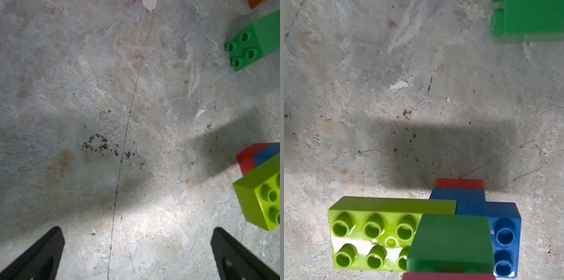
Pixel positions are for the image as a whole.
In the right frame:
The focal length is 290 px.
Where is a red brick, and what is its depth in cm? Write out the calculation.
Position in the image: (459, 184)
Edge pixels: (435, 183), (484, 184)
Size in pixels = √((484 - 435)² + (184 - 183)²) = 49 px
Actual size ≈ 3.3 cm
Distance = focal length · actual size / size in pixels = 290 · 3.3 / 49 = 19.5 cm
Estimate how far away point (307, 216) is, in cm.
21.0
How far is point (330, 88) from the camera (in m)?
0.185
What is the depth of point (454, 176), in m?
0.199
